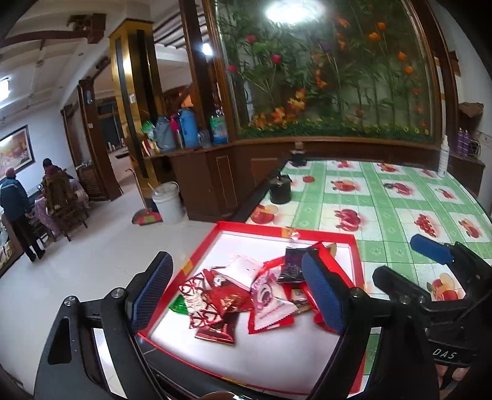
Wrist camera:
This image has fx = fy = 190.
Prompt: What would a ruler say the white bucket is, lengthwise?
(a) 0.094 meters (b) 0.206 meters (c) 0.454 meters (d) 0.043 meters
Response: (c) 0.454 meters

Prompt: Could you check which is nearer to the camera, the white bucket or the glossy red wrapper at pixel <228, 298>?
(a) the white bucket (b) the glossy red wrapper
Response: (b) the glossy red wrapper

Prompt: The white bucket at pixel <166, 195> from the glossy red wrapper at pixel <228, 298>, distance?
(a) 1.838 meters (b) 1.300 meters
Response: (a) 1.838 meters

